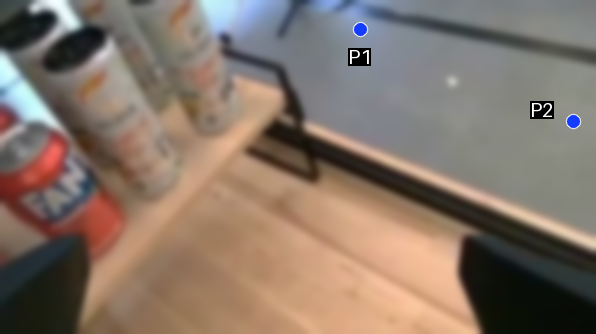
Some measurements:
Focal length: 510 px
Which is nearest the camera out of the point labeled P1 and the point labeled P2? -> point labeled P2
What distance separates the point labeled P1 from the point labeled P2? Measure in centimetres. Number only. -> 94.0
